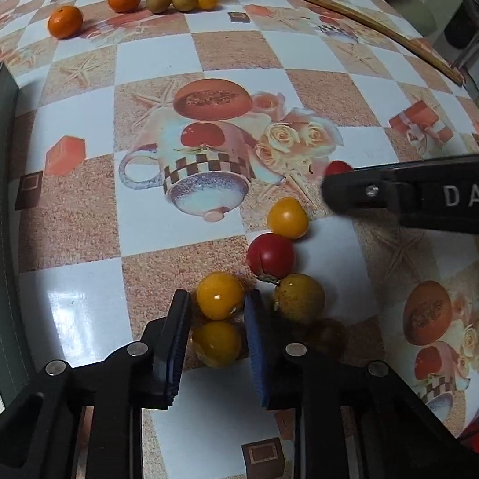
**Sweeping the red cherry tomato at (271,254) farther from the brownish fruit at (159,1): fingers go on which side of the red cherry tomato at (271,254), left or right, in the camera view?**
Left

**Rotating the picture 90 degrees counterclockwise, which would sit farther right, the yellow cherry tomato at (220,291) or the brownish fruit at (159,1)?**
The yellow cherry tomato

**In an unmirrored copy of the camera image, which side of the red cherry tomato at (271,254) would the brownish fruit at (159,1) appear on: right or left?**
Left

